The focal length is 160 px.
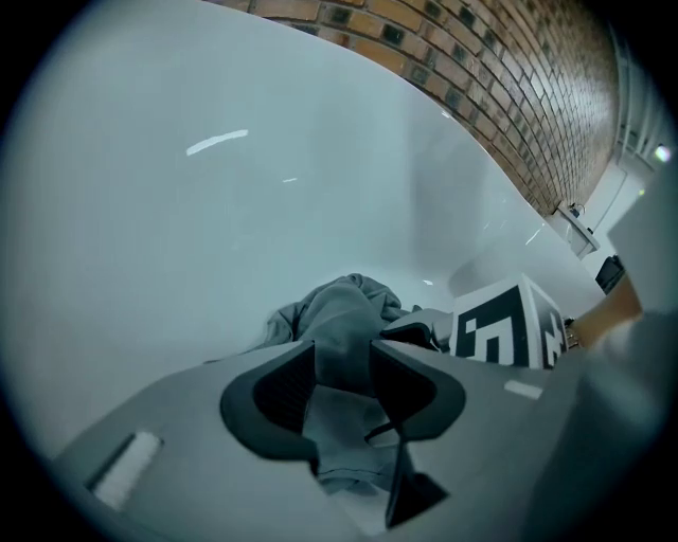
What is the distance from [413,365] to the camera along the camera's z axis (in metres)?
0.065

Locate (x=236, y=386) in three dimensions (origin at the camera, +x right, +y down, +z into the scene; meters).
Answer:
(-0.043, 0.050, 0.048)

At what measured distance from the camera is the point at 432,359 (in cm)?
6.9

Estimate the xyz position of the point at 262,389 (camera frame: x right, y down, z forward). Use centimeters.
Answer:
(-3.6, 5.6, 5.6)

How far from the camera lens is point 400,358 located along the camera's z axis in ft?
0.246

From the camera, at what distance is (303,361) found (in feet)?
0.290

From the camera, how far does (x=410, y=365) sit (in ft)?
0.216

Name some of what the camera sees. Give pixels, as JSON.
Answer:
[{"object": "brick wall", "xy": [509, 86]}, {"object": "grey garment", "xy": [345, 313]}]

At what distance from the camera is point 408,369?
6.6cm

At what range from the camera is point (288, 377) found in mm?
74

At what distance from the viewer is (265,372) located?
6.1 cm
